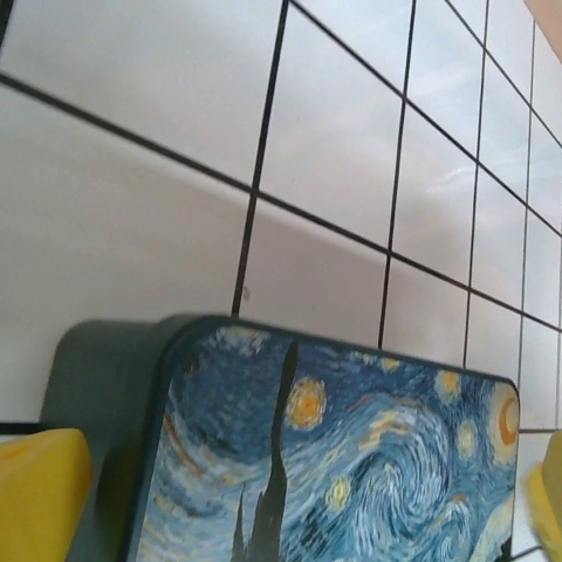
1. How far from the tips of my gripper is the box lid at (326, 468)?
The fingertips are 2.7 cm from the box lid at (326, 468).
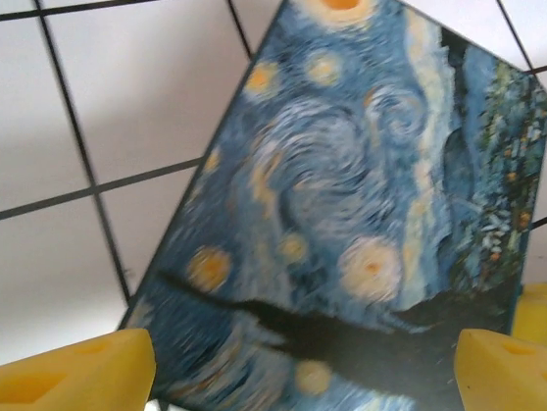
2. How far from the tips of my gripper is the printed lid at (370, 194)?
The fingertips are 6.6 cm from the printed lid at (370, 194).
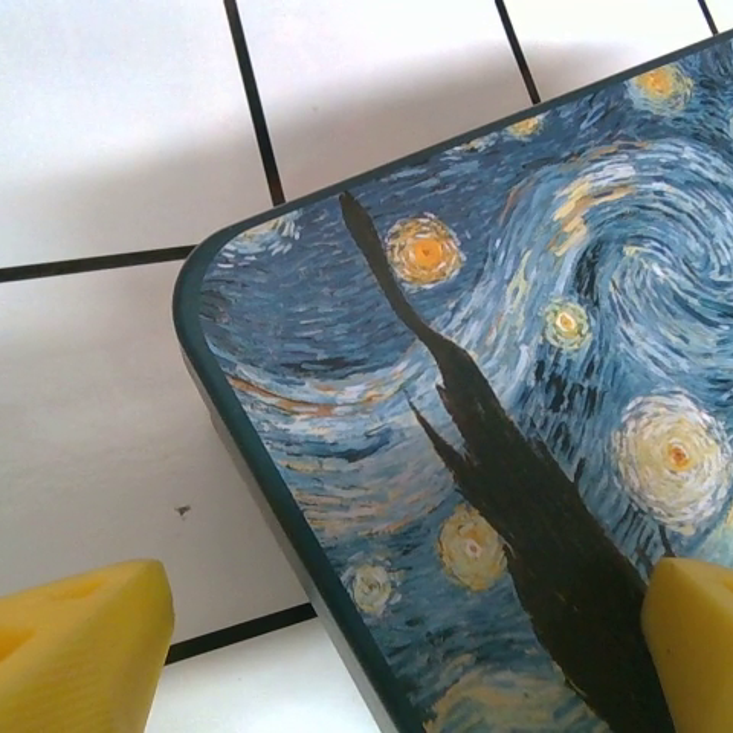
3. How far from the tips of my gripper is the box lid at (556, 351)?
The fingertips are 4.5 cm from the box lid at (556, 351).
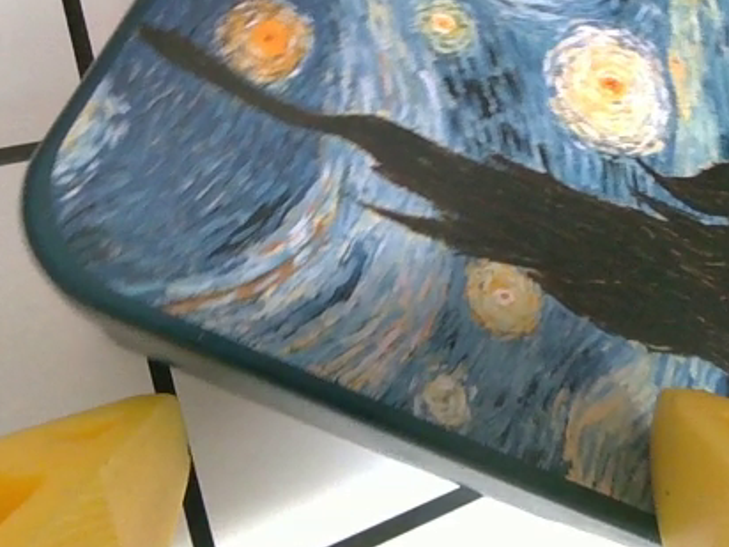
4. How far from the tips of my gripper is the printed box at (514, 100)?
The fingertips are 5.0 cm from the printed box at (514, 100).
